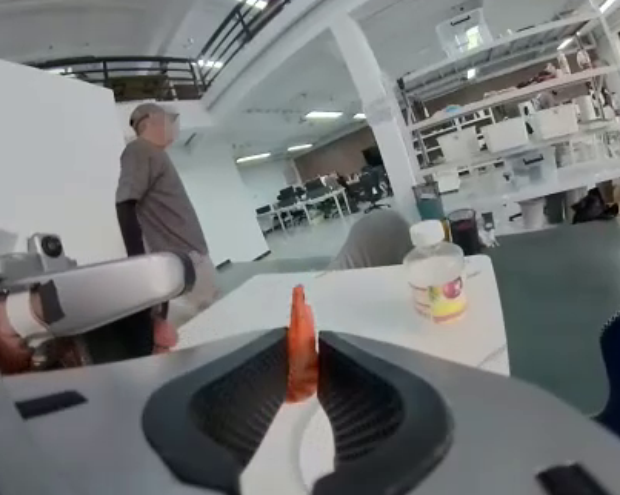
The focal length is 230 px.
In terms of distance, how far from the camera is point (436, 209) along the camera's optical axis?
5.697ft

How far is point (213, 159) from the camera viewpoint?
4.520m

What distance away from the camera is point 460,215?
5.514 ft

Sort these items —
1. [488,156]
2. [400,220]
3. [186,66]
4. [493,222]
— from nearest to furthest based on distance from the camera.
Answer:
[400,220] → [488,156] → [493,222] → [186,66]

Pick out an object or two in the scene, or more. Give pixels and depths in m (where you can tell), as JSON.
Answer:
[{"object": "small orange shrimp", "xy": [300, 332]}, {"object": "bottle", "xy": [437, 274], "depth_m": 0.256}]

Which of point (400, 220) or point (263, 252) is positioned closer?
point (400, 220)

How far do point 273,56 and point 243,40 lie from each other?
89.5 centimetres

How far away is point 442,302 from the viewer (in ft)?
0.865

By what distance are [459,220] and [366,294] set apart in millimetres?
1668

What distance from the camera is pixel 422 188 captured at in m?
1.798

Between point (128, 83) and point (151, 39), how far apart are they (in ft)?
7.128

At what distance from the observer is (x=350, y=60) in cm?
168.8

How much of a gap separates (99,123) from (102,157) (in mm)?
233

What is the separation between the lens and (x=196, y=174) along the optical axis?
14.023 feet

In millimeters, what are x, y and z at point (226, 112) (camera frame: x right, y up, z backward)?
(-1188, 1890, -2845)

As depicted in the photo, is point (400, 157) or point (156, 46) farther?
point (156, 46)

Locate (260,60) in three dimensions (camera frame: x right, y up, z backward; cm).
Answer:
(-57.6, 215.7, -215.6)

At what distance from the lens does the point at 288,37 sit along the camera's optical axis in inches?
72.85
